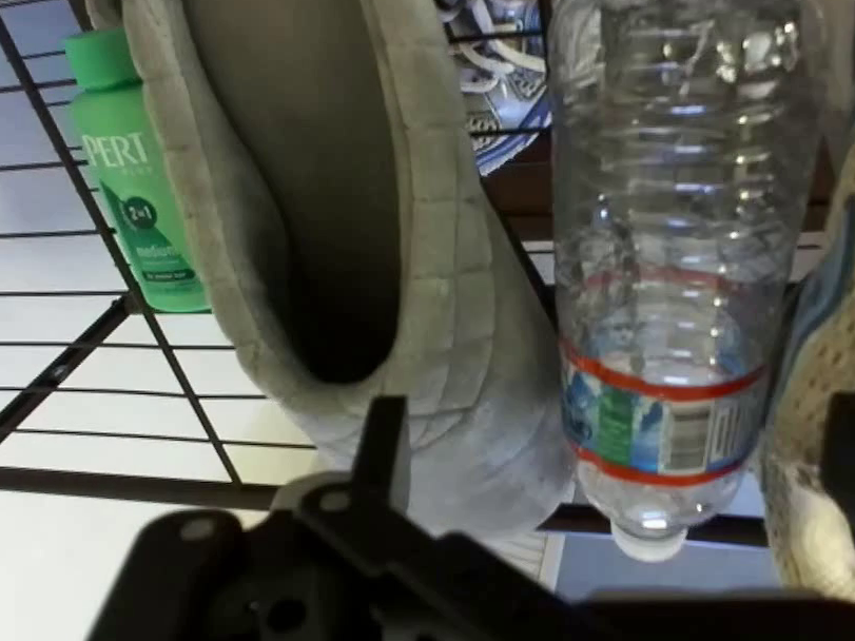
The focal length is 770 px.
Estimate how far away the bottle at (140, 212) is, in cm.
26.3
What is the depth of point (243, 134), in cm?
23.1
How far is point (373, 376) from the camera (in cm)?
20.3
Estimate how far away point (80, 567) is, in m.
0.95
